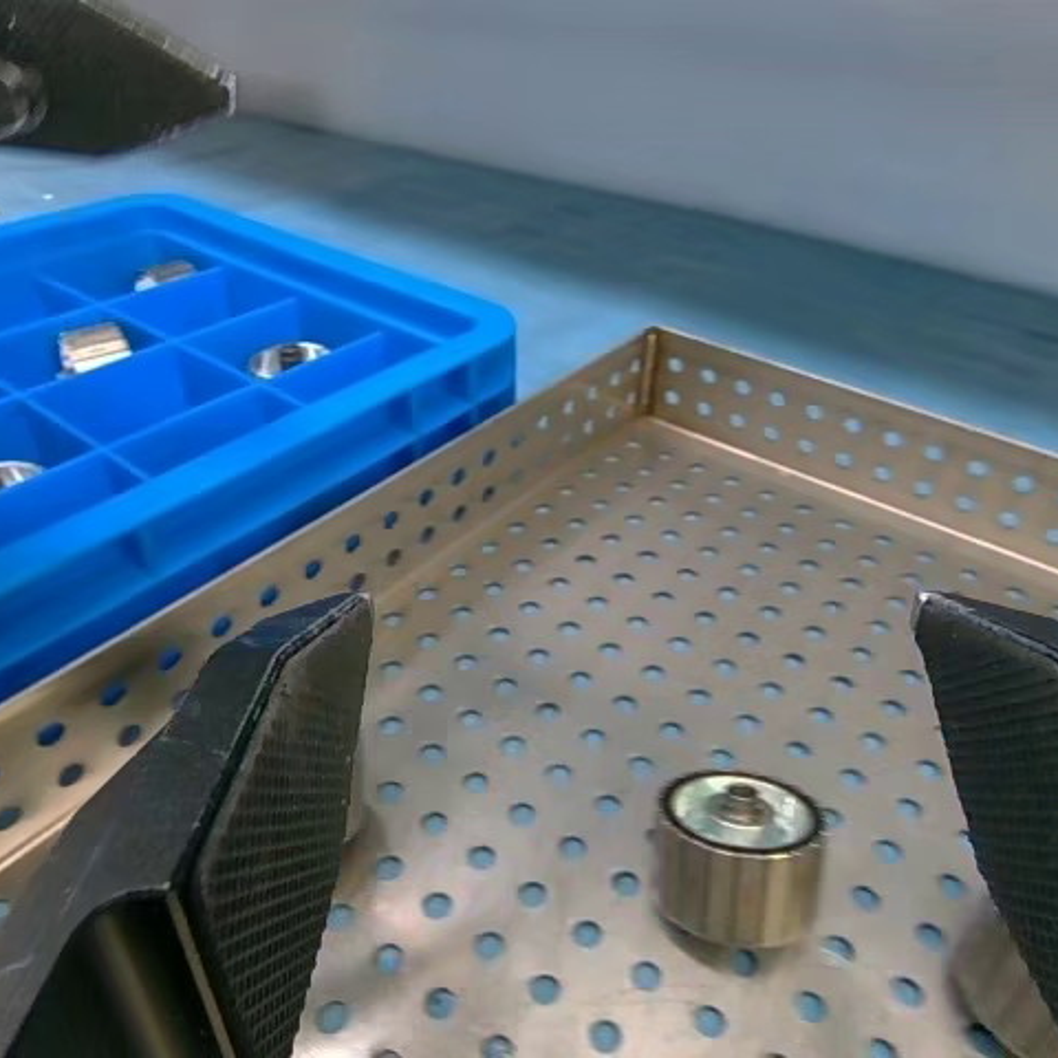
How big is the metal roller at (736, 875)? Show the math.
Physical span ~ 3.4 cm
Edge pixels: (733, 944), (742, 774)
Span in the image = sqrt((742 - 733)**2 + (944 - 774)**2) = 170 px
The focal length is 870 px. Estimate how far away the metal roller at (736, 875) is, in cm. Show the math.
Distance from the camera = focal length * physical span / span in the image = 870 * 3.4 / 170 = 17.4 cm
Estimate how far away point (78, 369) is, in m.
0.336
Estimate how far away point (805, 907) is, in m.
0.174
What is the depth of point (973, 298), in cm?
48.2
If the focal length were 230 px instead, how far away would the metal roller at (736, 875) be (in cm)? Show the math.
Distance from the camera = focal length * physical span / span in the image = 230 * 3.4 / 170 = 4.6 cm
